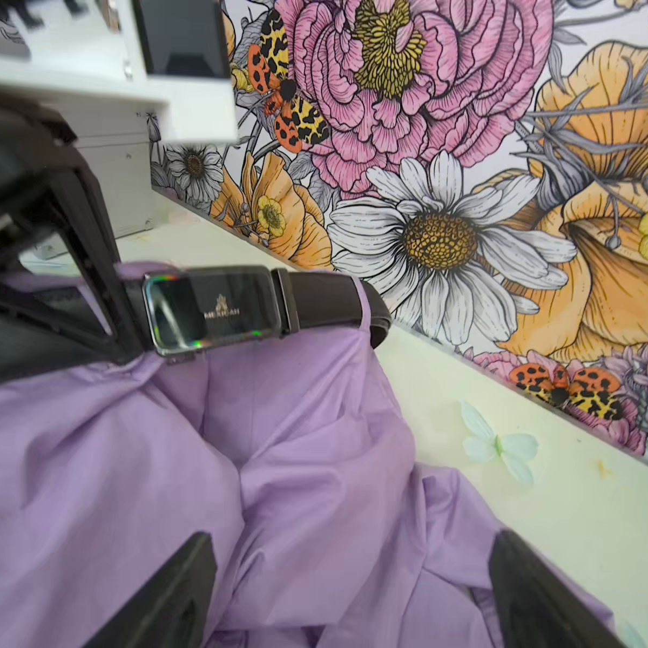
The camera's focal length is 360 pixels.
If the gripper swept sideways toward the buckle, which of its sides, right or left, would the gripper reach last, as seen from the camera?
left

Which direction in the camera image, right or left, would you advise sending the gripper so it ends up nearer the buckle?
left

